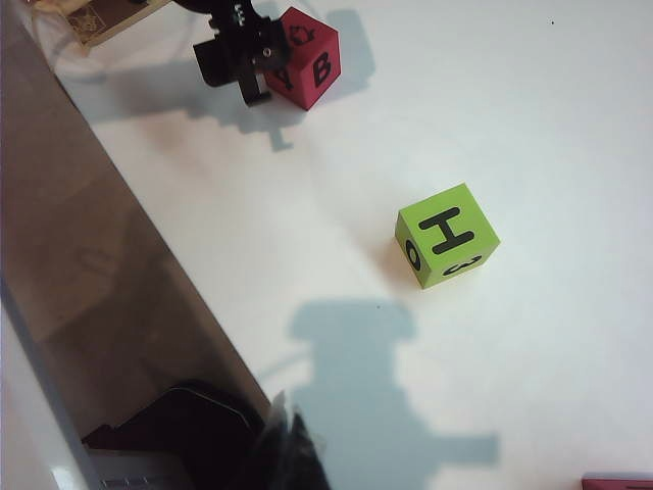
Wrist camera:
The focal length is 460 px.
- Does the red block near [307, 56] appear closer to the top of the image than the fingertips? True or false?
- true
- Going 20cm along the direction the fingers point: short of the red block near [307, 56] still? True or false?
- true
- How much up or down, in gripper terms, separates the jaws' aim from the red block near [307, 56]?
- up by 1.4cm
